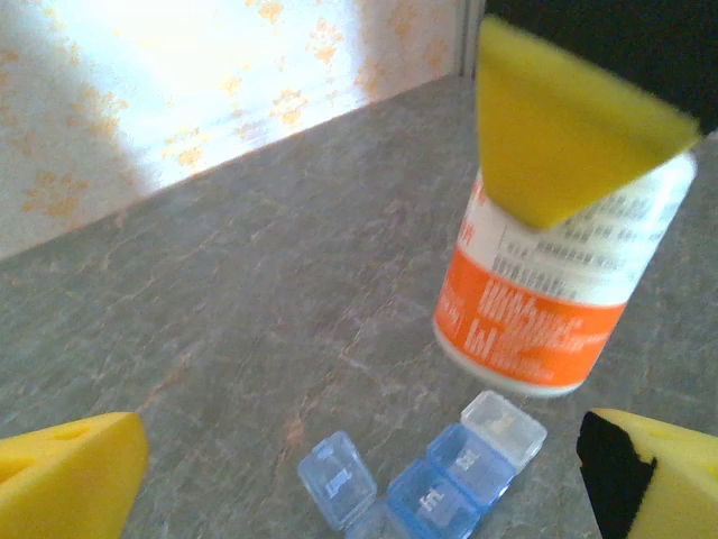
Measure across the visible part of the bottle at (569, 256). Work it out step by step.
Physical size ≈ 4.1 cm
Edges: (469, 203), (631, 290)
Size in the image = sqrt((631 - 469)^2 + (290 - 203)^2) = 184 px
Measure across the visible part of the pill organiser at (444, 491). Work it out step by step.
Physical size ≈ 11.6 cm
Edges: (319, 507), (540, 446)
Size in the image = sqrt((540 - 319)^2 + (507 - 446)^2) = 229 px
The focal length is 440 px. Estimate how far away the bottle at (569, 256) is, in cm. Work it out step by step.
Depth = focal length * physical size / size in the image = 440 * 4.1 / 184 = 9.8 cm
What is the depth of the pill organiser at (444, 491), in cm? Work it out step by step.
Depth = focal length * physical size / size in the image = 440 * 11.6 / 229 = 22.3 cm
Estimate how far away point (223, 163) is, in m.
0.540
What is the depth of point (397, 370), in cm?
29.5
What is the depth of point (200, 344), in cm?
32.4
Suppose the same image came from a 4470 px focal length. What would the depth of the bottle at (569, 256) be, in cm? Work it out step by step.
Depth = focal length * physical size / size in the image = 4470 * 4.1 / 184 = 99.6 cm
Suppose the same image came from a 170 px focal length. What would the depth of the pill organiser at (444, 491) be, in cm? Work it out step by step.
Depth = focal length * physical size / size in the image = 170 * 11.6 / 229 = 8.6 cm
